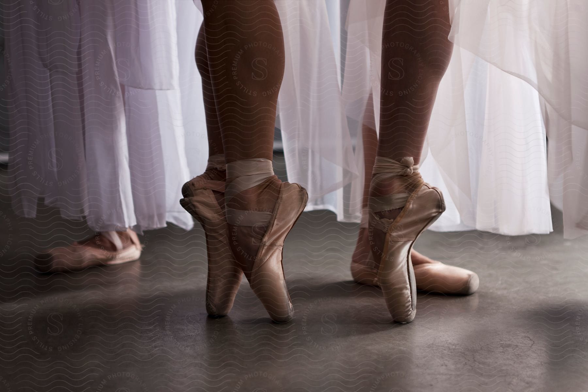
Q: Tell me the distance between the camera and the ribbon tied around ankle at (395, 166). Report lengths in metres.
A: 1.23
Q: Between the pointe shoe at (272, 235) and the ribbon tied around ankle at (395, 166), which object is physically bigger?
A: pointe shoe
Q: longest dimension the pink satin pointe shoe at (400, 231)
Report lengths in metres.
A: 0.26
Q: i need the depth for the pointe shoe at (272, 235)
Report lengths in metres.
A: 1.21
